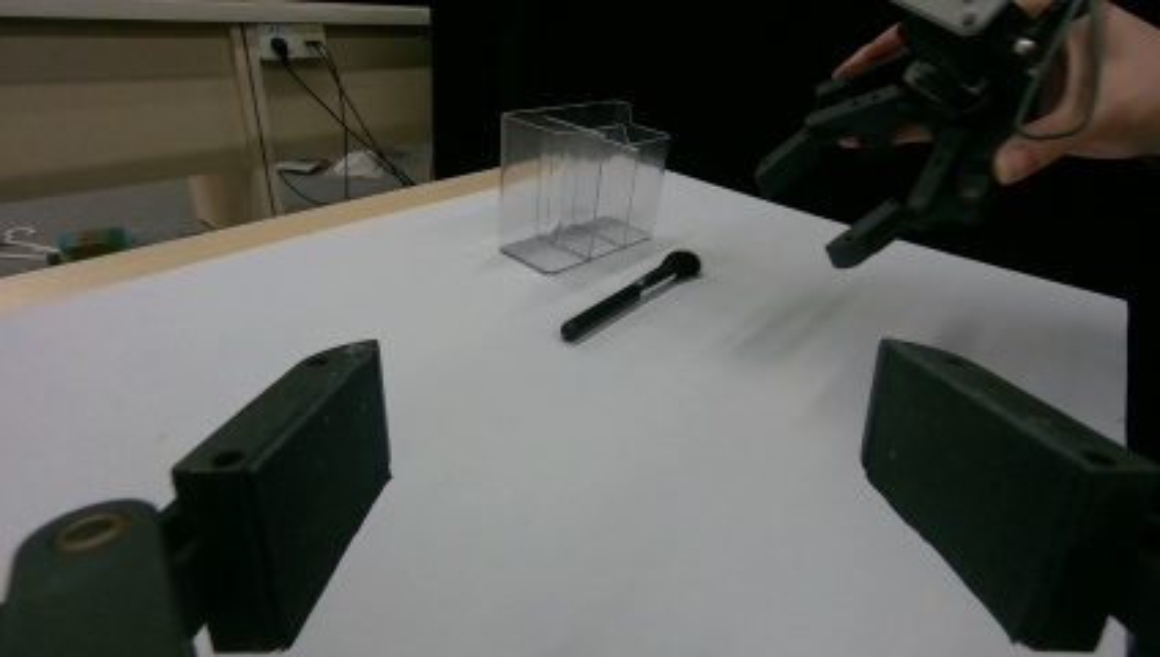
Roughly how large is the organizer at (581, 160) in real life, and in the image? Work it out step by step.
Actual size ≈ 12.2 cm
Edges: (584, 105), (584, 261)
Size in the image = 261 - 105 = 156 px
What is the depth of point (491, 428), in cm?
28.8
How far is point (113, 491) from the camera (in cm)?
23.2
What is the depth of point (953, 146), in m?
0.304
